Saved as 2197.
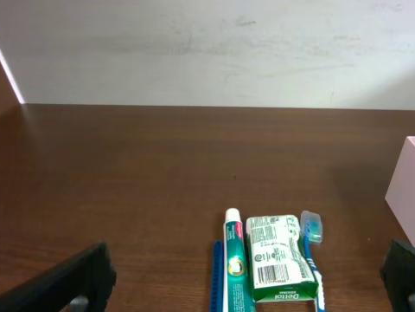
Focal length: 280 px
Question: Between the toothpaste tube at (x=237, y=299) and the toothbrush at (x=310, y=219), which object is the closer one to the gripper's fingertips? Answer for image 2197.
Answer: toothpaste tube

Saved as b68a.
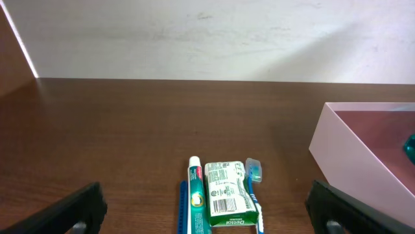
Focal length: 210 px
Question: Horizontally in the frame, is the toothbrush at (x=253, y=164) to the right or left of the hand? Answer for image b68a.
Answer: right

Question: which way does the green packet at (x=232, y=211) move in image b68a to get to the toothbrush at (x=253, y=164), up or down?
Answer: up

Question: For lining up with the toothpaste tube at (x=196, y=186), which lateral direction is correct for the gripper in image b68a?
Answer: left

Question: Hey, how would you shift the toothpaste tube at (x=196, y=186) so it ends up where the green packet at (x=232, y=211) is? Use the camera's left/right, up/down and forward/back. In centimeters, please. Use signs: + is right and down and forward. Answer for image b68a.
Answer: +4.2, +1.5, -4.3

